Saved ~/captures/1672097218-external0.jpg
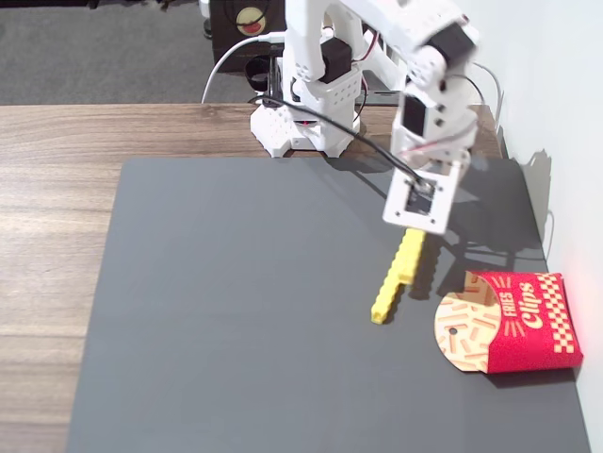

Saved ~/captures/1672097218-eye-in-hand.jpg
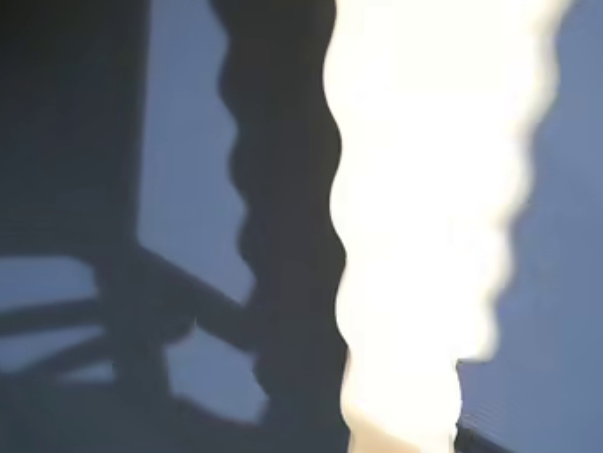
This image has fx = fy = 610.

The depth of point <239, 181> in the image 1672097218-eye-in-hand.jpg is 13.0 centimetres.
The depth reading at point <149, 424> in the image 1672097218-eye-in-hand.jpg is 14.6 centimetres.
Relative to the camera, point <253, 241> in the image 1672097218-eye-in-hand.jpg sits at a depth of 13.2 centimetres.
